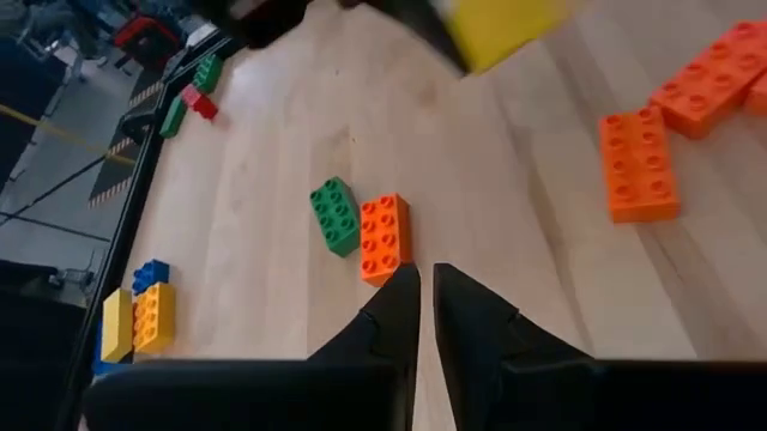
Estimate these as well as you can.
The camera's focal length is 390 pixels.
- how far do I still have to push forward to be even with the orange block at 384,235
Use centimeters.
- About 16.0 centimetres
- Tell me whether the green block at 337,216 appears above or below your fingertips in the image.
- Above
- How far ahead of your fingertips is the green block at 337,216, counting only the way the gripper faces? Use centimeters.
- About 20.0 centimetres
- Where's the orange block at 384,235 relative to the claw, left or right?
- Left
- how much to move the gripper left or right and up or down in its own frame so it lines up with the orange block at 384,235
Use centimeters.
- Left: 1.2 centimetres, down: 5.0 centimetres
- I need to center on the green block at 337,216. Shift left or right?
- Left
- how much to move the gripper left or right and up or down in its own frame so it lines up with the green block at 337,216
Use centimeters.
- Left: 5.1 centimetres, down: 5.0 centimetres
